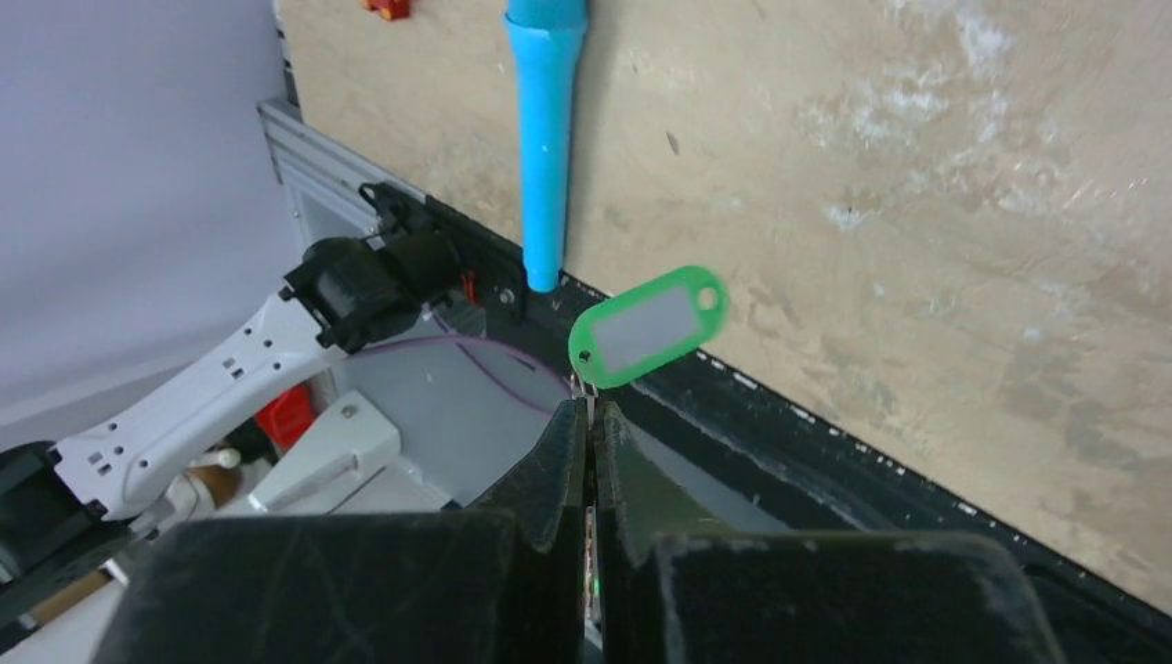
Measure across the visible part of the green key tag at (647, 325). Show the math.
Physical span ≈ 2.0 cm
Edges: (630, 289), (665, 363)
Span in pixels = √((665 - 630)² + (363 - 289)²) = 82 px
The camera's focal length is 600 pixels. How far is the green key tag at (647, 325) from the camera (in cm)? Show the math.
Depth = focal length · physical span / span in pixels = 600 · 2.0 / 82 = 14.6 cm
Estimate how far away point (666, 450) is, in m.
0.523
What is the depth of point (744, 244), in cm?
38.0
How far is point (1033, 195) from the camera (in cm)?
27.3
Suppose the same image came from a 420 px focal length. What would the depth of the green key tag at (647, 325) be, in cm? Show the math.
Depth = focal length · physical span / span in pixels = 420 · 2.0 / 82 = 10.2 cm
